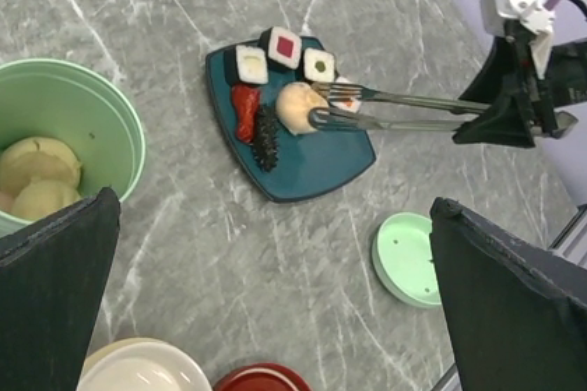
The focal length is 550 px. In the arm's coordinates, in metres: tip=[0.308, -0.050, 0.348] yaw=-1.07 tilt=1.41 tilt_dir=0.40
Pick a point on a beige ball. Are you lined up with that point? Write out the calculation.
Beige ball: pixel (37, 159)
Spot straight below the gripper: (45, 351)
Offset right in the image ≈ -0.044 m
Offset up in the image ≈ 0.116 m
Image right, in the arm's axes = (cos(yaw), sin(yaw)) = (cos(-1.07), sin(-1.07)) = (0.480, -0.877)
Image up, in the arm's axes = (-sin(yaw), cos(yaw)) = (0.877, 0.480)
Move = offset right × image right + offset up × image up = -0.044 × (0.480, -0.877) + 0.116 × (0.877, 0.480) = (0.081, 0.094) m
New position = tip + move = (0.308, -0.050) + (0.081, 0.094) = (0.389, 0.044) m
Distance to move = √(0.081² + 0.094²) = 0.124 m
Lined up (within 0.02 m)? 0.124 ≥ 0.02, so no
